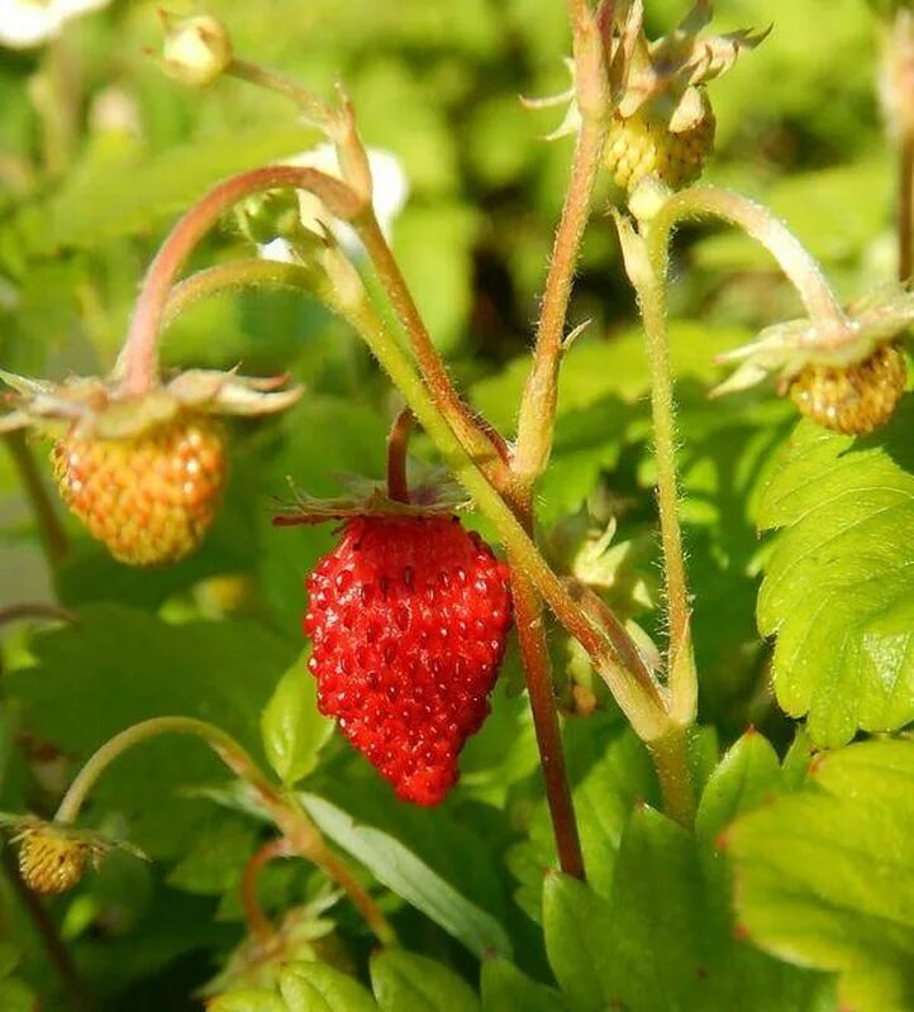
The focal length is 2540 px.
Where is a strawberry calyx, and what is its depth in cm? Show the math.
Pixel: (377, 500)
Endpoints: (274, 518), (463, 492)
Size in the image = √((463 - 274)² + (518 - 492)²) = 191 px
Physical size ≈ 1.2 cm
Distance = focal length · physical size / size in the image = 2540 · 1.2 / 191 = 16.0 cm
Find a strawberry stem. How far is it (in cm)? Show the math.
Pixel: (666, 468)
Endpoints: (628, 222), (689, 722)
Size in the image = √((689 - 628)² + (722 - 222)²) = 504 px
Physical size ≈ 3.1 cm
Distance = focal length · physical size / size in the image = 2540 · 3.1 / 504 = 15.6 cm
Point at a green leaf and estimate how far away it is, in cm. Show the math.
Pixel: (412, 878)
Endpoints: (303, 795), (508, 954)
Size in the image = √((508 - 303)² + (954 - 795)²) = 259 px
Physical size ≈ 1.8 cm
Distance = focal length · physical size / size in the image = 2540 · 1.8 / 259 = 17.7 cm
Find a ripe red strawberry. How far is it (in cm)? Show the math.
Pixel: (408, 643)
Endpoints: (405, 516), (415, 802)
Size in the image = √((415 - 405)² + (802 - 516)²) = 286 px
Physical size ≈ 1.8 cm
Distance = focal length · physical size / size in the image = 2540 · 1.8 / 286 = 16.0 cm
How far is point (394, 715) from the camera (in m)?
0.160
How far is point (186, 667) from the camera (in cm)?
19.9
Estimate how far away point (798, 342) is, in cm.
14.4
